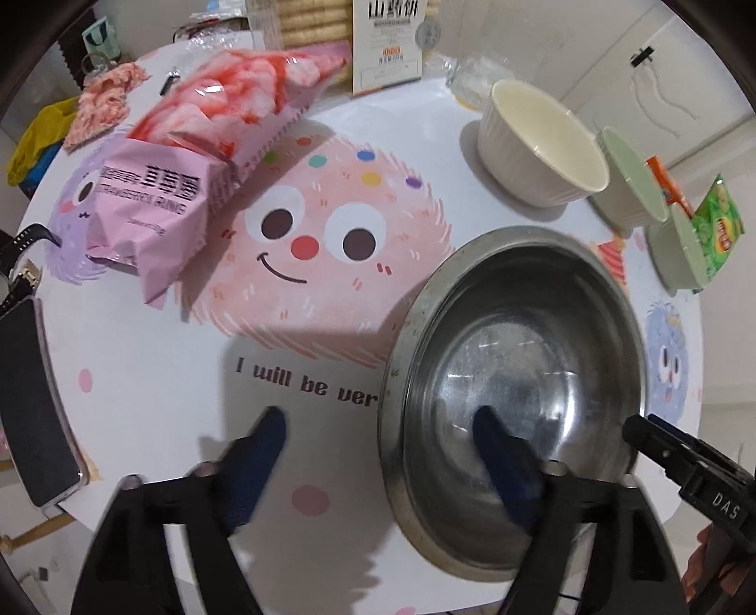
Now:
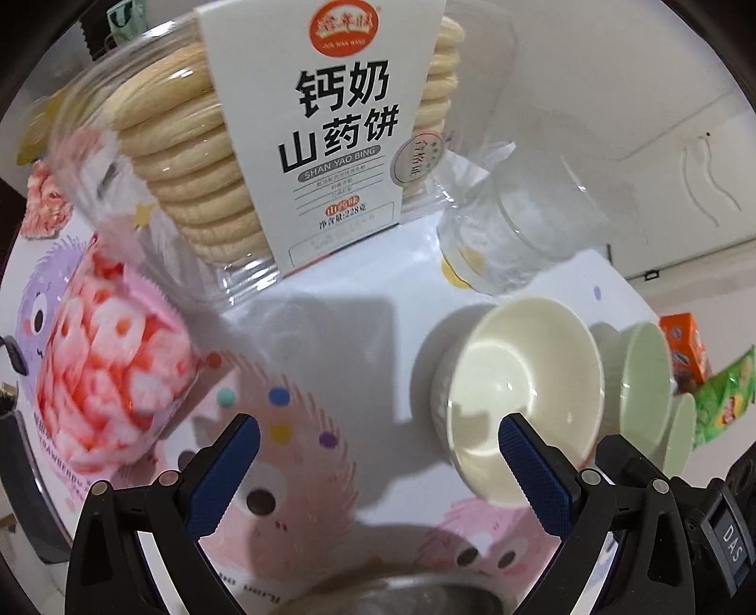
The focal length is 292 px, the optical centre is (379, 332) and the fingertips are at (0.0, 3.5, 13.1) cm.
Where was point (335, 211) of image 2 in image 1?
[387, 53]
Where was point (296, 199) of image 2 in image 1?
[371, 36]
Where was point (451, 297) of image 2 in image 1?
[469, 113]
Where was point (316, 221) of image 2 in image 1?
[378, 57]
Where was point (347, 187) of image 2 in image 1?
[395, 39]
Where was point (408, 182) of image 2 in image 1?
[424, 48]
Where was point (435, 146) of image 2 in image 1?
[435, 31]
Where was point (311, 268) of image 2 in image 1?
[370, 96]
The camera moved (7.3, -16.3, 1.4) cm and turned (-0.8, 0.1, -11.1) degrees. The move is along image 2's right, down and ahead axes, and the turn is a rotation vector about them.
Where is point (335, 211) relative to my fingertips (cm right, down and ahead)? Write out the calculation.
Same point in image 1: (387, 53)
Lens distortion: too large to triangulate
Depth: about 13.7 cm
Right of the camera: about -2.3 cm
Down from the camera: about -6.1 cm
From the fingertips = (right, down, depth) - fingertips = (-2.3, -6.1, 13.7) - (0.0, 3.5, 13.1) = (-2.3, -9.6, 0.6) cm
Between the fingers? no
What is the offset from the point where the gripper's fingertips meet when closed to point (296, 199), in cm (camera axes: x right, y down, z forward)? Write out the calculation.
Same point in image 1: (371, 36)
Lens distortion: too large to triangulate
Depth: about 11.3 cm
Right of the camera: about -3.6 cm
Down from the camera: about -5.8 cm
From the fingertips = (right, down, depth) - fingertips = (-3.6, -5.8, 11.3) - (0.0, 3.5, 13.1) = (-3.6, -9.3, -1.8) cm
Between the fingers? no
